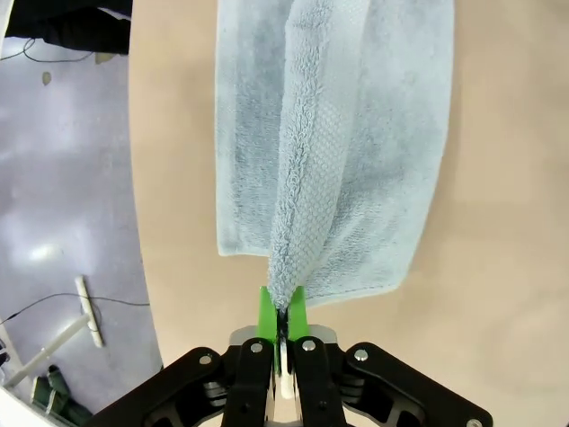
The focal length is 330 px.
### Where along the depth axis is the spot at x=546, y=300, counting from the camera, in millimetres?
238

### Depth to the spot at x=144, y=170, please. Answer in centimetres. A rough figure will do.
29

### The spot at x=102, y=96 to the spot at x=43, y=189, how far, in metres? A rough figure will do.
0.70

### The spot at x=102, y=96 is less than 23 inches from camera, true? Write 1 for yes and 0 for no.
0

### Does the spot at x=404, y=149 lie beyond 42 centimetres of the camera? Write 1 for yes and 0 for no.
0

